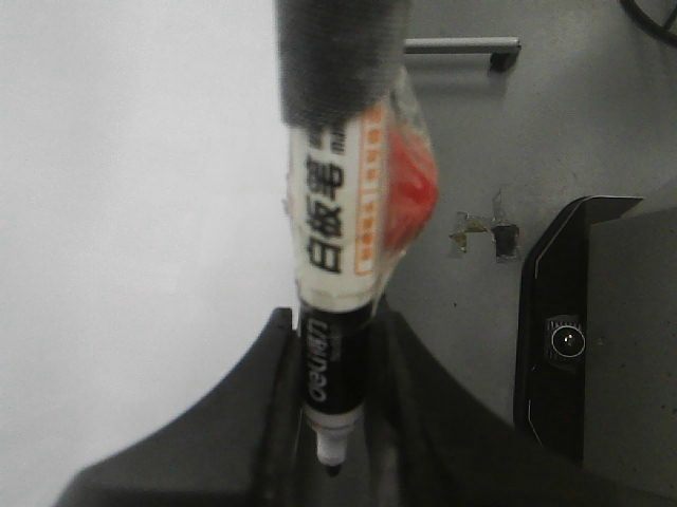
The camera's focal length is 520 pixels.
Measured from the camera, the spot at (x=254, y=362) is 0.09 meters away.
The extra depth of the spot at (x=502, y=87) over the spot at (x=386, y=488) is 1.07 meters.
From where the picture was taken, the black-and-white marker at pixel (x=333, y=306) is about 0.11 meters away.
